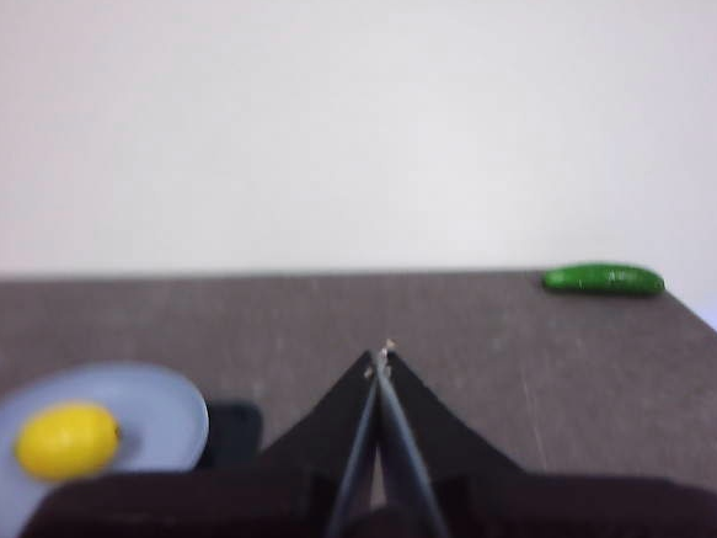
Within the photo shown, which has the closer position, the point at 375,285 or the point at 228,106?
the point at 228,106

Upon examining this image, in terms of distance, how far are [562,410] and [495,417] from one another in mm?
73

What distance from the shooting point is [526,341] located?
665mm

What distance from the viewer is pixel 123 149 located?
0.74 metres

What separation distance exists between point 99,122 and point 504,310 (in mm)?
583

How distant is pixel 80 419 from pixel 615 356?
55.1 cm

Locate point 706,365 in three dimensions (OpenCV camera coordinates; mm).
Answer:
(399, 110, 627)

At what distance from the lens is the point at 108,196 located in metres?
0.77

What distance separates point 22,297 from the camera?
741mm

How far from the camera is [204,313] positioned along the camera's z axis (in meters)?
0.71

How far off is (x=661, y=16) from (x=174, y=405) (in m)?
0.74

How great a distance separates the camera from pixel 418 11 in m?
0.69

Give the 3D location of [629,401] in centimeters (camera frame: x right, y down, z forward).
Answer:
(27.8, 13.7, 56.6)

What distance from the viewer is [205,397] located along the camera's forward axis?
0.56 metres

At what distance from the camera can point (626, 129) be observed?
764 mm

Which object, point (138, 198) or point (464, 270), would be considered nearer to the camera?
point (138, 198)

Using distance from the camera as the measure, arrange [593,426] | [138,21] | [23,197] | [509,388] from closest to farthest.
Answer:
[593,426] < [509,388] < [138,21] < [23,197]
